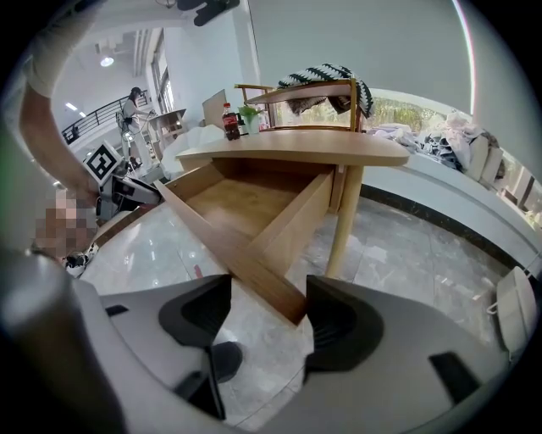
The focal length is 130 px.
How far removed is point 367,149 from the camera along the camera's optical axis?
16.4 cm

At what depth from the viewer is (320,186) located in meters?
0.155

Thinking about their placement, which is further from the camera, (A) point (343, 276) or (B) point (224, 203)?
(A) point (343, 276)

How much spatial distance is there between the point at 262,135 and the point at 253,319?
0.704m

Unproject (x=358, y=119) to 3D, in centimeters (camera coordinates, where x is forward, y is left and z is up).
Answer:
(55.0, -52.2, 56.0)

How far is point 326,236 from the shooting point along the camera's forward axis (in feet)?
1.998

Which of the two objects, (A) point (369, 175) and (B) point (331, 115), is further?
(B) point (331, 115)

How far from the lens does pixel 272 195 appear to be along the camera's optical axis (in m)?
0.229

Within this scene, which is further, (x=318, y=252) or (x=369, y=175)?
(x=369, y=175)

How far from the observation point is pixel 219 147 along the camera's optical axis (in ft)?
1.119

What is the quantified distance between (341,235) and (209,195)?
326 mm

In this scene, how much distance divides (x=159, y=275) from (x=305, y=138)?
85.7 centimetres

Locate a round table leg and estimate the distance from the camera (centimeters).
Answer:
(343,219), 26.8 centimeters

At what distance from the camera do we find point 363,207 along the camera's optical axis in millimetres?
748

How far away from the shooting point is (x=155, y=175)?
4.925ft

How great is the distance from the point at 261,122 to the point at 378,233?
4.317ft

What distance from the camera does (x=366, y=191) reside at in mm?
792

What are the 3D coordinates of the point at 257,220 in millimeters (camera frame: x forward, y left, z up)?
(182, 17, -6)
